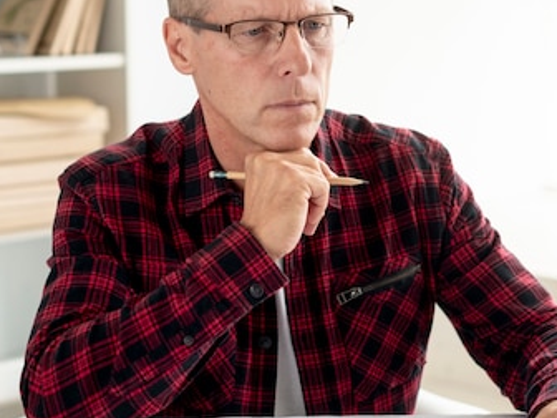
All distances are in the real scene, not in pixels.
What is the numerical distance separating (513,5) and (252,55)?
164cm

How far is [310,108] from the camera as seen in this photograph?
1.69 metres

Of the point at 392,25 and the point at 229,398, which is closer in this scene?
the point at 229,398

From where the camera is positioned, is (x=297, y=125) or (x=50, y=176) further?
(x=50, y=176)

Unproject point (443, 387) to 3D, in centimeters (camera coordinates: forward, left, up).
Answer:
(245, -29, -32)

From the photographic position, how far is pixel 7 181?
288 cm

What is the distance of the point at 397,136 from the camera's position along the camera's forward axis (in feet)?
6.23

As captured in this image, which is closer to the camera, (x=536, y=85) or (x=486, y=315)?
(x=486, y=315)

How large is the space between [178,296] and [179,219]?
29cm

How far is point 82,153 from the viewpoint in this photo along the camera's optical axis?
3031 millimetres

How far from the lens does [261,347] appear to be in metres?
1.75

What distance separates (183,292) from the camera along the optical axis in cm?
149

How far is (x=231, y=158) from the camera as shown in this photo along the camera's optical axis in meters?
1.82

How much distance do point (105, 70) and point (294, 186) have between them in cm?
164

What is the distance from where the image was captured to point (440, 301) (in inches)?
72.9

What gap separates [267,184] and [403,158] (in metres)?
0.39

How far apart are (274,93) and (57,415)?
1.60 feet

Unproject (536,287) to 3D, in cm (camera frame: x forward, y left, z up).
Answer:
(179, -34, -10)

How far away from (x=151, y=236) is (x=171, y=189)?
75 mm

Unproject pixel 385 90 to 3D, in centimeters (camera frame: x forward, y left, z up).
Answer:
(305, -24, 26)

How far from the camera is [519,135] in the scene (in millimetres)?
3283
